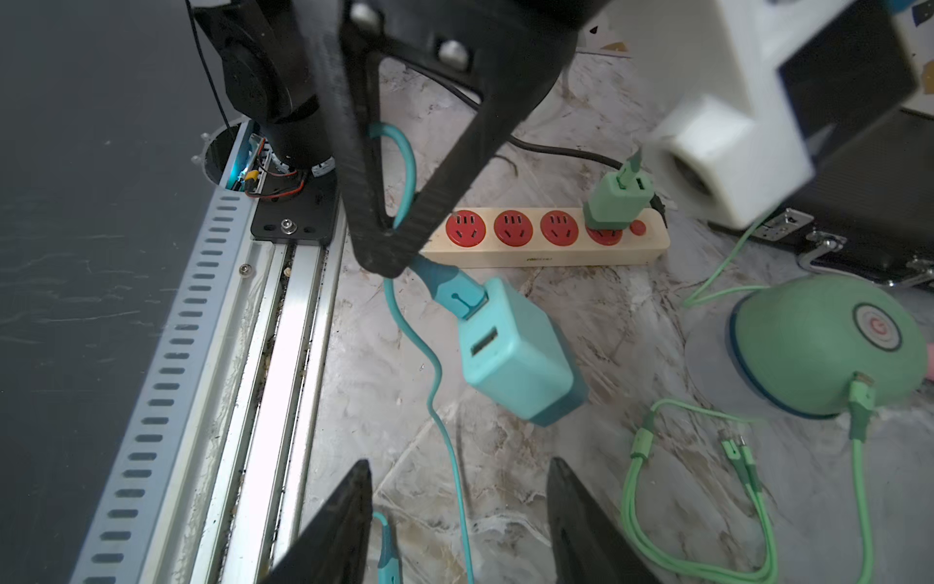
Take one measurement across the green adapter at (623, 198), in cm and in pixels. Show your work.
Actual size ≈ 4.6 cm
Opposite edges: (603, 178), (639, 214)
Apparent size = √((639 - 603)² + (214 - 178)²) = 51 px
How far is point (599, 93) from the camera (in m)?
0.440
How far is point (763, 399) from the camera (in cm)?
23.6
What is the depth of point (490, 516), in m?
0.237
